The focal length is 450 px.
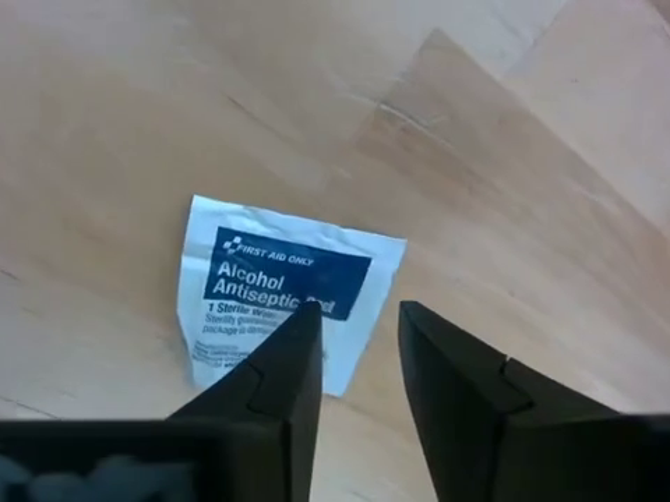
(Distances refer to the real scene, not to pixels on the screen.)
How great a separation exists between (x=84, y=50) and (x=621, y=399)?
20.0 cm

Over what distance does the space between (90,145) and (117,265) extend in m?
0.03

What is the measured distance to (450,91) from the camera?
106mm

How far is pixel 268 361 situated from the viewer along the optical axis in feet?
0.24

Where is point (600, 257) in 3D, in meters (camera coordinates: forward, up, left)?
(0.137, -0.002, -0.080)

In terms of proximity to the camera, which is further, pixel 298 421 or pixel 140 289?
pixel 140 289

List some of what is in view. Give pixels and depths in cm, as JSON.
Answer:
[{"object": "alcohol antiseptic packet", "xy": [260, 279], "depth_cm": 11.7}]

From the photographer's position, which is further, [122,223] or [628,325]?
[628,325]

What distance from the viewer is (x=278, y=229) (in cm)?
11.3

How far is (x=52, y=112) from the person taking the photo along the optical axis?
0.300 ft

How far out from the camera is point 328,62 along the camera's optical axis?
0.10 meters

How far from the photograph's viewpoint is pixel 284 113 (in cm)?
10.1

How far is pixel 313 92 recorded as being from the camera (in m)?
0.10

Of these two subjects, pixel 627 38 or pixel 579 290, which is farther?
pixel 579 290

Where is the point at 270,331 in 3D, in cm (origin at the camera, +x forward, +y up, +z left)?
(12.4, -2.2, 1.8)

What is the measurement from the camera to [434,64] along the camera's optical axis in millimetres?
103

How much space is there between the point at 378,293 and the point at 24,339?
0.09 metres

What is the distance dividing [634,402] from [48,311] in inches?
7.81
